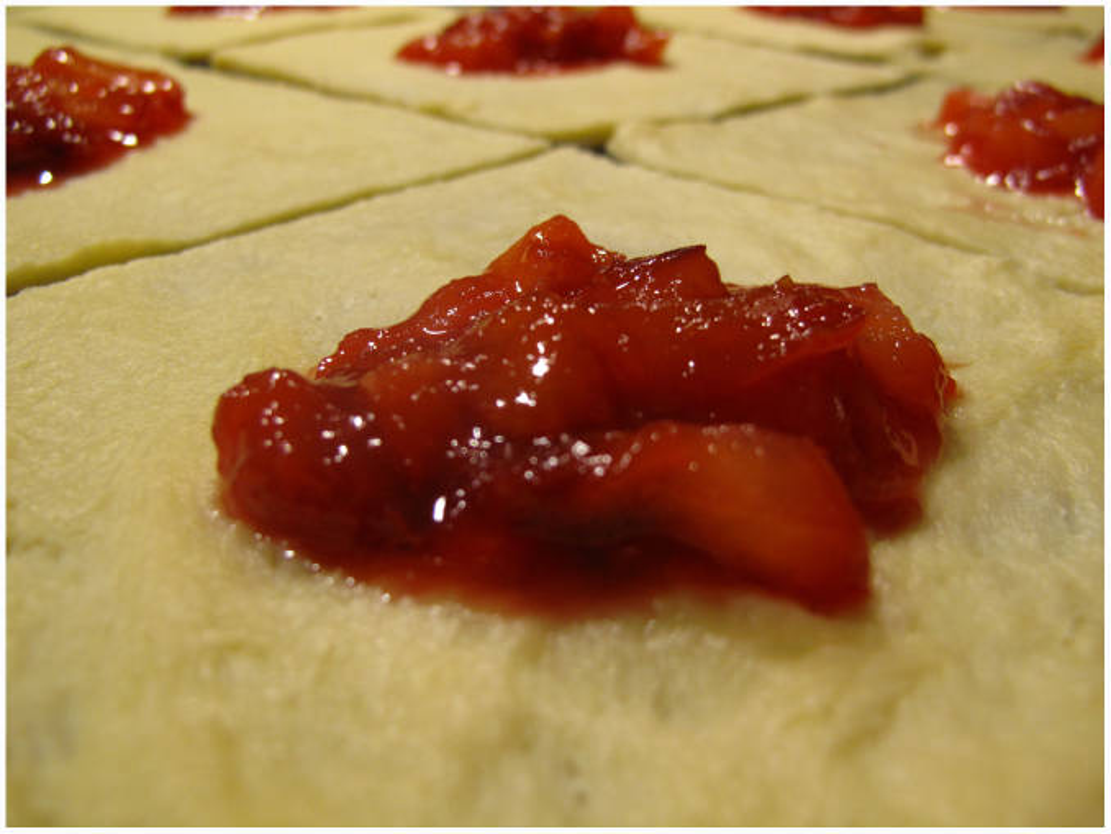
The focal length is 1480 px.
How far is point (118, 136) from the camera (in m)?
0.19
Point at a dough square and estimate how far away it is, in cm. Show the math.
Location: (553, 94)
Edges: (213, 59), (897, 79)
Size in the image = √((897 − 213)² + (79 − 59)²) = 684 px
True size ≈ 10.5 cm
Depth = focal length × true size / size in the image = 1480 × 10.5 / 684 = 22.7 cm
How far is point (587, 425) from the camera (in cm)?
12.1
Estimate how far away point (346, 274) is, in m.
0.16
